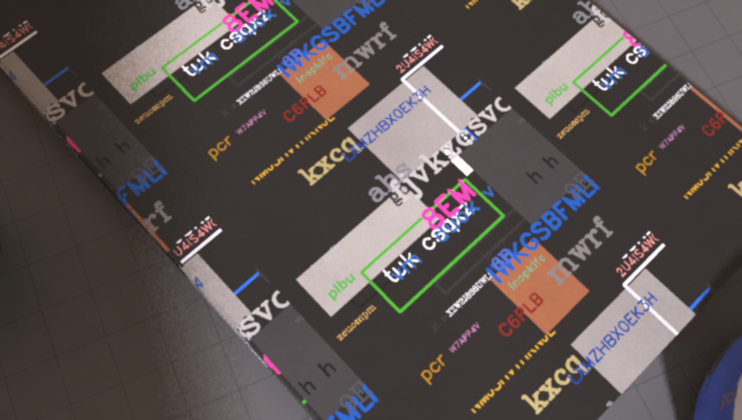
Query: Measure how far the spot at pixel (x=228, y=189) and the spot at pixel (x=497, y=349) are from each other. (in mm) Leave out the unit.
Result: 88
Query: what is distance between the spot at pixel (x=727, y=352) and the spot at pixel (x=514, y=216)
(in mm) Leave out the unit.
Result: 69
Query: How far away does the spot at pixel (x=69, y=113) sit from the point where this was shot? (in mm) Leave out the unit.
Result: 246
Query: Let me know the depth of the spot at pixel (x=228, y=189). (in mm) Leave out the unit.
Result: 238
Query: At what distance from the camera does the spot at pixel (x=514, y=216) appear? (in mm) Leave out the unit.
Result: 237
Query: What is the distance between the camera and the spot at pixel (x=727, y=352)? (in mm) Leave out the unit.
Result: 228
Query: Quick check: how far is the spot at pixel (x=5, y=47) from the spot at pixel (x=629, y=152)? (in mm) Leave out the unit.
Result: 191
